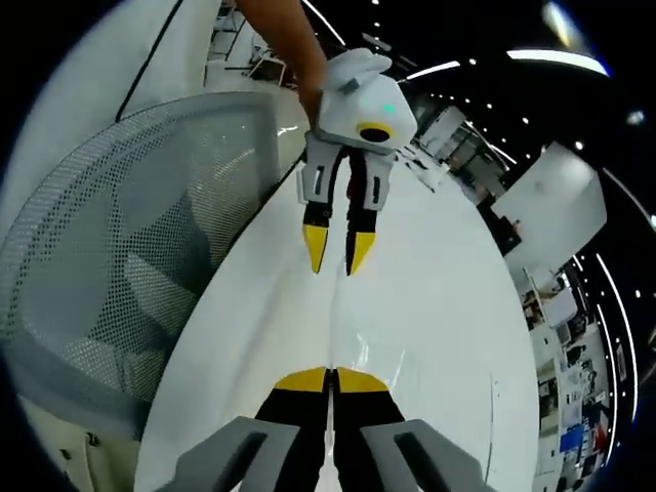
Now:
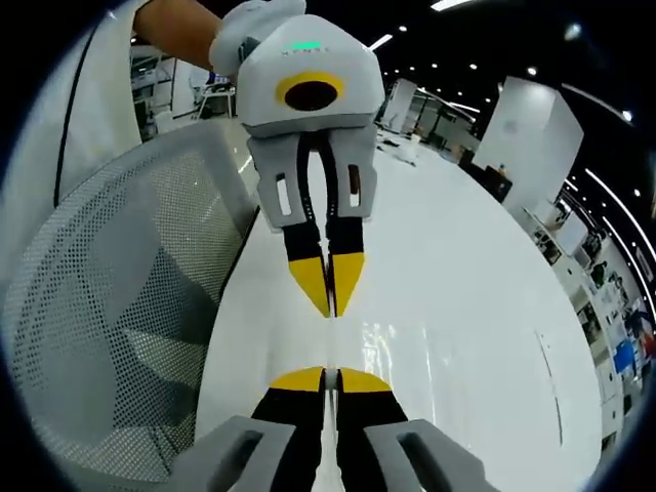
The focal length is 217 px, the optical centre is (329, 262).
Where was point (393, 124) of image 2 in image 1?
[429, 146]
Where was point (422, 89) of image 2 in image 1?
[470, 123]
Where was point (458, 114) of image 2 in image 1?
[495, 158]
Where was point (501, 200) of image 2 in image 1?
[505, 253]
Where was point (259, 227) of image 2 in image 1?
[279, 200]
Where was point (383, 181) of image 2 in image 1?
[399, 196]
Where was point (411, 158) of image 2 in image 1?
[433, 184]
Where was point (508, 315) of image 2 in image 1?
[471, 354]
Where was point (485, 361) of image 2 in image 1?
[435, 384]
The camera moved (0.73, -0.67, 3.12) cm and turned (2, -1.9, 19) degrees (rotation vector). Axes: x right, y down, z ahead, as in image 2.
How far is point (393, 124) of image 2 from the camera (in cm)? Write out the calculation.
Match in image 1: (429, 146)
Lens distortion: too large to triangulate
Estimated depth ≈ 483.3 cm
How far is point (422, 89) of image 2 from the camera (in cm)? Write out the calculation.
Match in image 1: (470, 123)
Lens distortion: too large to triangulate
Estimated depth ≈ 390.4 cm
